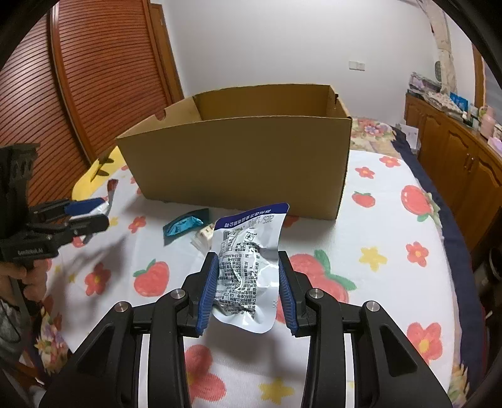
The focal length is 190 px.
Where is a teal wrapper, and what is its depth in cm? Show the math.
Location: (185, 224)
Endpoints: (163, 235), (210, 212)
Size in pixels = sqrt((210 - 163)^2 + (235 - 212)^2) = 52 px
True size: about 6.8 cm
Depth = focal length * true size / size in pixels = 190 * 6.8 / 52 = 24.8 cm
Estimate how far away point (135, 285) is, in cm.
18.5
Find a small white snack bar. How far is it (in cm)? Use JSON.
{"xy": [204, 237], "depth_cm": 20.9}
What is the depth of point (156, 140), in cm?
20.3
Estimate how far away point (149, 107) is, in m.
0.96
